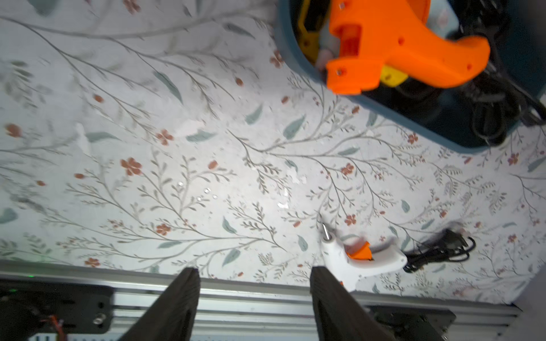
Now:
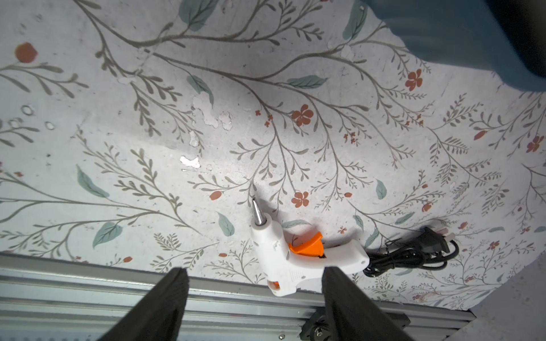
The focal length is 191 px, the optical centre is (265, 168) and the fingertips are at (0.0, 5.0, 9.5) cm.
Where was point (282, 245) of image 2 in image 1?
[343, 253]
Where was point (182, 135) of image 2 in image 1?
[280, 191]
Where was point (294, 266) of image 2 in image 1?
[353, 268]
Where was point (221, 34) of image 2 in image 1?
[302, 138]
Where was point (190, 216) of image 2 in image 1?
[281, 239]
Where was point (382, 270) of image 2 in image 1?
[418, 266]
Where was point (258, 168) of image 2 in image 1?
[322, 203]
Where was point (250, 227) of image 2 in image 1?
[319, 242]
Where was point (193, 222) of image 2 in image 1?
[282, 243]
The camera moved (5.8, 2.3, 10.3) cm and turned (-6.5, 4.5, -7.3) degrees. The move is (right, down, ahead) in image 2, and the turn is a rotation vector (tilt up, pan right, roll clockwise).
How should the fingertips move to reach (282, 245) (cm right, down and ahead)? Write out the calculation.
Match in image 1: (343, 253)
Lens distortion: small, but non-square pixels can throw off triangulation
Depth ~ 18.2 cm
Right of the camera ~ 1.7 cm
Down from the camera ~ 6.8 cm
From the fingertips = (right, down, depth) - fingertips = (1.7, 6.8, 18.2) - (0.0, 5.0, 9.5) = (1.7, 1.8, 8.7) cm
Would the fingertips close on that exact spot? no
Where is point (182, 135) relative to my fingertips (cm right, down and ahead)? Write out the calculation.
Match in image 1: (280, 191)
Lens distortion: small
Corrected for the turn = (280, 191) rotated by (6.5, -4.5, 7.3) degrees = (263, 170)
Parallax in x = 263 - 182 = 81 px
Pixels from centre = 263 - 265 = -2 px
Depth = (focal length * move right - pixels from centre * move ahead) / parallax = (191 * 5.8 - (-2) * 10.3) / 81 = (1107.8 - (-20.6)) / 81 = 1128.4 / 81 = 13.9 cm
Right of the camera = (x - centre x) * depth / focal length = (182 - 265) * 13.9 / 191 = -6.0 cm
Down from the camera = (y - centre y) * depth / focal length = (135 - 168) * 13.9 / 191 = -2.4 cm
From the fingertips = (right, down, depth) - fingertips = (-6.0, -2.4, 13.9) - (0.0, 5.0, 9.5) = (-6.0, -7.4, 4.4) cm
Would the fingertips close on that exact spot? no
